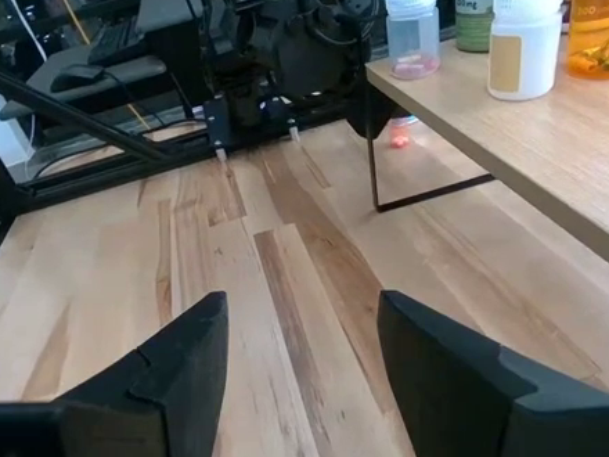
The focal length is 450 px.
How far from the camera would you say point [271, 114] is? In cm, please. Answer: I'd say 66.6 centimetres.
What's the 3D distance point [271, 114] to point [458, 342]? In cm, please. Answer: I get 62.2 centimetres.
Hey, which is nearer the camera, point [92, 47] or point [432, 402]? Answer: Point [432, 402] is closer to the camera.
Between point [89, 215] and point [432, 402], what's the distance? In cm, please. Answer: I get 58.5 centimetres.
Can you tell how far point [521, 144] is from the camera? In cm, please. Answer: Close to 22.7 centimetres.
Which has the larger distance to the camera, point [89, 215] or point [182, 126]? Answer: Point [182, 126], I'd say.
